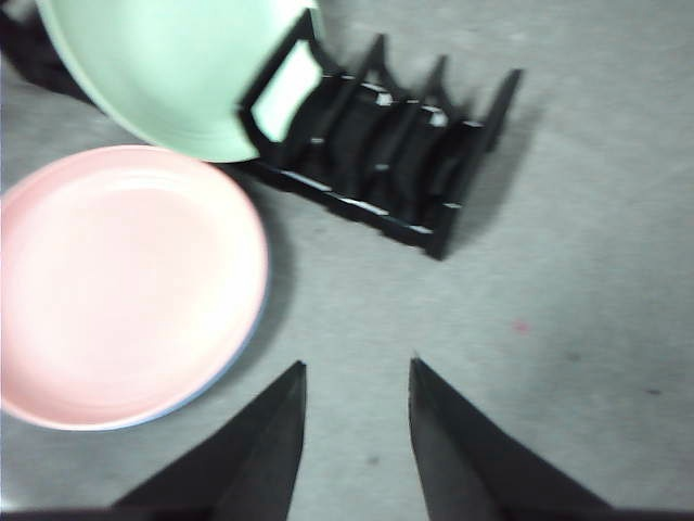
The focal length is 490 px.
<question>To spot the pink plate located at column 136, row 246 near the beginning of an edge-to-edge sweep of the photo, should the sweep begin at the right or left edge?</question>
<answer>left</answer>
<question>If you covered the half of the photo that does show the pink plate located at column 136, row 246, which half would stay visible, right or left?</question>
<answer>right</answer>
